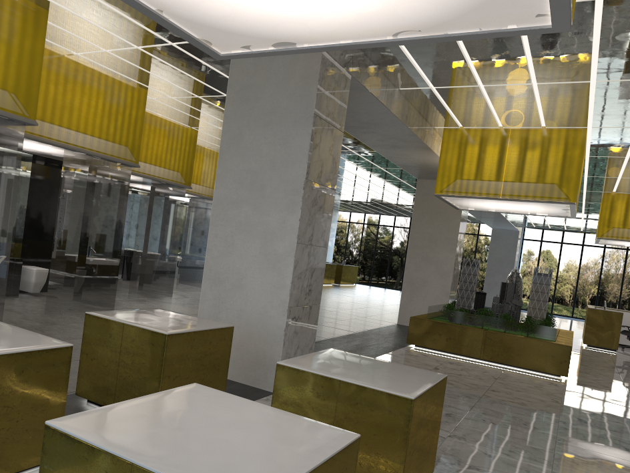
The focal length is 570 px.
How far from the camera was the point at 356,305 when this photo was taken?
1091 inches

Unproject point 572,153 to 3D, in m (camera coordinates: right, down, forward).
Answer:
(5.80, -1.92, 15.26)

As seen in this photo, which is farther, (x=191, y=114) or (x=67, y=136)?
(x=191, y=114)

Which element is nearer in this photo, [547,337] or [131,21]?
[131,21]

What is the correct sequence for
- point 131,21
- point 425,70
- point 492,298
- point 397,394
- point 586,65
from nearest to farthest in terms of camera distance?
point 397,394 < point 131,21 < point 586,65 < point 425,70 < point 492,298

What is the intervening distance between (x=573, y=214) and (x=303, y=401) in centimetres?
1365

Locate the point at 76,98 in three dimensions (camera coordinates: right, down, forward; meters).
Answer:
(-5.32, -3.17, 12.19)

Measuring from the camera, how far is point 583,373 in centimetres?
1705

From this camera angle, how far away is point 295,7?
460 centimetres

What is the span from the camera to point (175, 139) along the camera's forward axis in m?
18.5

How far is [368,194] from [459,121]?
1918 cm

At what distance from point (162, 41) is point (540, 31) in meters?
7.69

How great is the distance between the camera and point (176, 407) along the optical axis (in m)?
3.58

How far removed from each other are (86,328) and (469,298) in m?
13.7

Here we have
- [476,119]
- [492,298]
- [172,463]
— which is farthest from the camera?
[492,298]

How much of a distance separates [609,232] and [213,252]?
778 inches

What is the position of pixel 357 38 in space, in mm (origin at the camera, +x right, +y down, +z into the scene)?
(345, -1708, 5212)

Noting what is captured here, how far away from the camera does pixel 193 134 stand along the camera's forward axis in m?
19.4

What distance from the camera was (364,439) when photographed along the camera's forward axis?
17.4 ft

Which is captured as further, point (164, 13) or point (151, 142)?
point (151, 142)

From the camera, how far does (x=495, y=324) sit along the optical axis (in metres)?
16.2

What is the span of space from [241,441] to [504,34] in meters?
3.70

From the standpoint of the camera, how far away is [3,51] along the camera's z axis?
8607 mm
